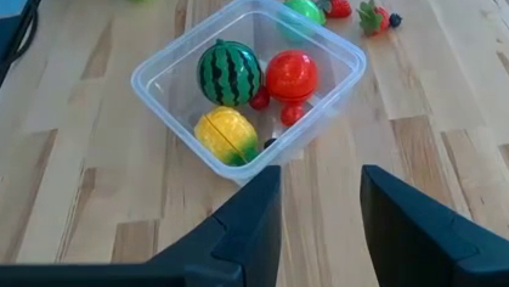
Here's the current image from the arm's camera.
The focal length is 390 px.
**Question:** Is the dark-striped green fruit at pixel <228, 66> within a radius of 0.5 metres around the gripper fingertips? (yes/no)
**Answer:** yes

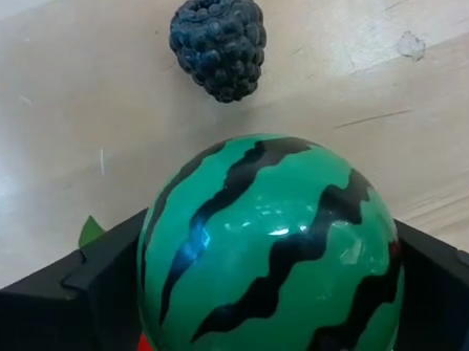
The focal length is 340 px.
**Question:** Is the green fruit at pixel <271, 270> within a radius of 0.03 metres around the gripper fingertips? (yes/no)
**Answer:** no

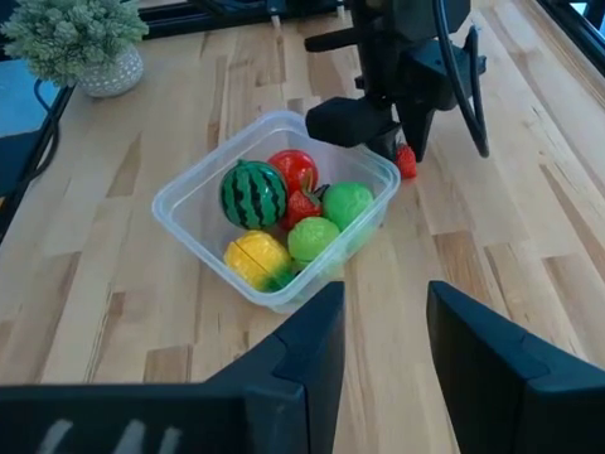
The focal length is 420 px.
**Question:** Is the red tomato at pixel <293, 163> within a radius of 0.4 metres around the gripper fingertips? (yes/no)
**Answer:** yes

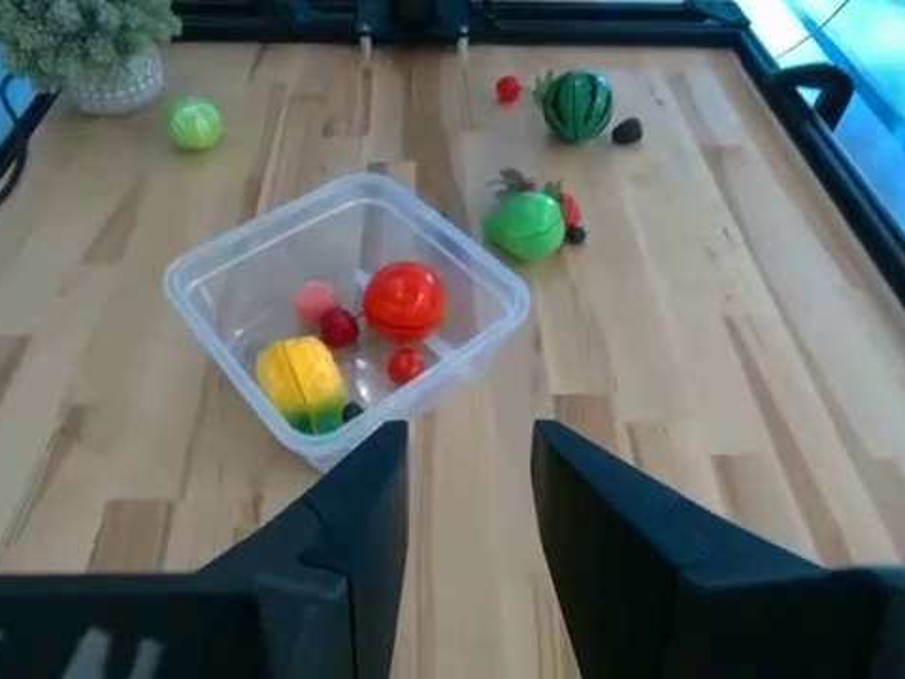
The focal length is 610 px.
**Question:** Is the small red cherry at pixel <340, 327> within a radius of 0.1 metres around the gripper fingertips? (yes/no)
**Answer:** no

